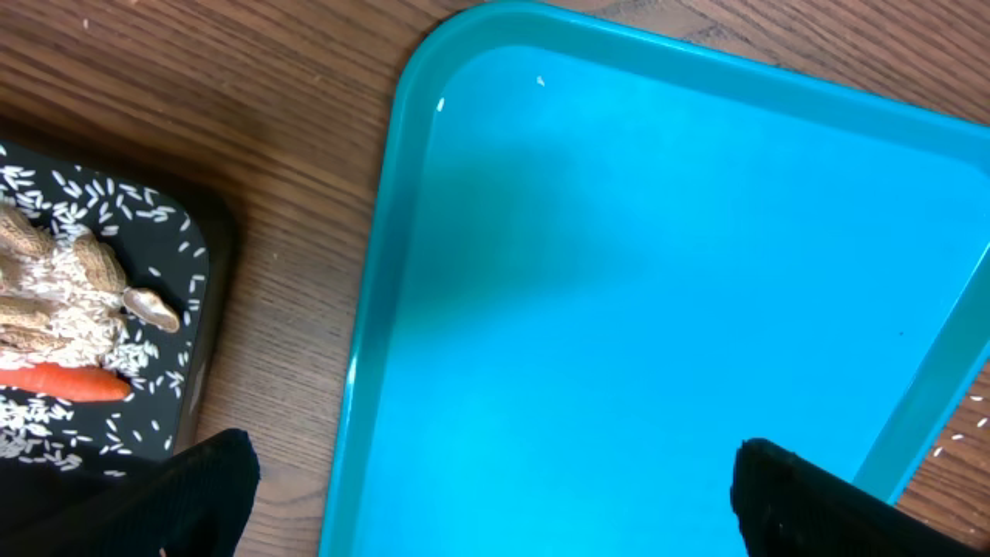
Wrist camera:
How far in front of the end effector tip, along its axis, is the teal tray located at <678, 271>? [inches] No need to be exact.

about 6 in

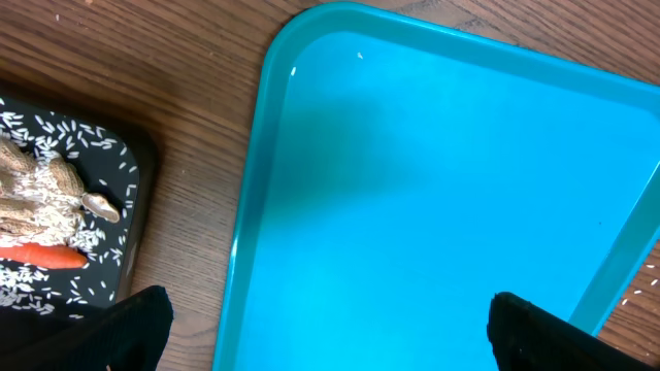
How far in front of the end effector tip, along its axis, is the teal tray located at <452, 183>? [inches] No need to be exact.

about 6 in

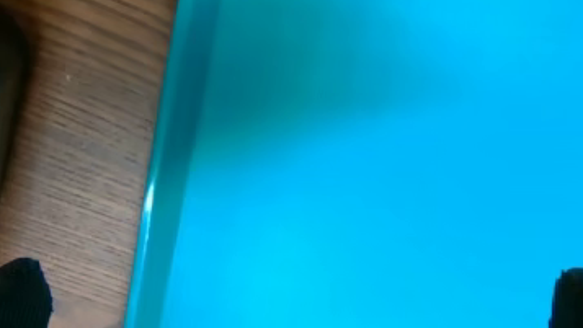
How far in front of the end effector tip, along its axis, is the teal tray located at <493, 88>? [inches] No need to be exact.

about 6 in

